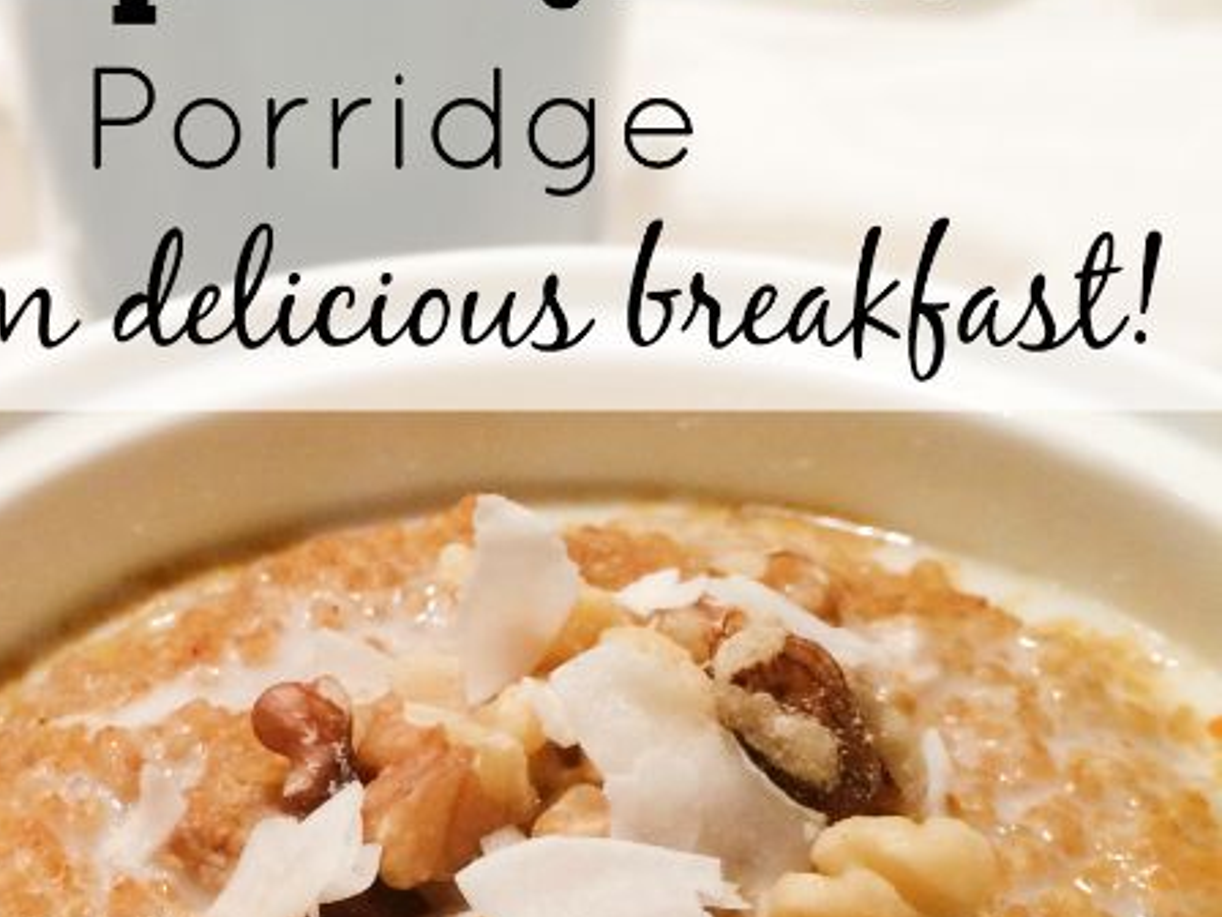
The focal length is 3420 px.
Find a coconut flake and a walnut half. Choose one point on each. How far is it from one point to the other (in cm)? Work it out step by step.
Coconut flake: pixel (593, 904), depth ~ 24.8 cm
Walnut half: pixel (800, 721), depth ~ 26.1 cm
Offset across the image ~ 2.2 cm
Depth offset = 26.1 - 24.8 = 1.3 cm
Total distance = sqrt(offset across the image**2 + depth offset**2) = sqrt(2.2**2 + 1.3**2) = 2.6 cm
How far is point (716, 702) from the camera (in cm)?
26.1
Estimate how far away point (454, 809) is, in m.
0.259
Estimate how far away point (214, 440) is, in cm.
30.7
